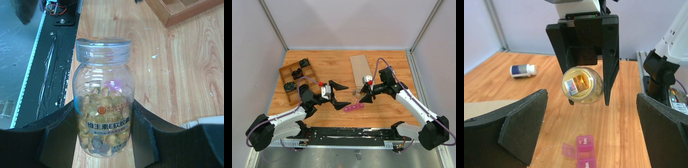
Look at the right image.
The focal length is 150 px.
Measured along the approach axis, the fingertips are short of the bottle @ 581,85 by 0.02 m.
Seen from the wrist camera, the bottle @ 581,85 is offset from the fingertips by 0.01 m left.
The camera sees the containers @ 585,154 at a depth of 0.34 m.
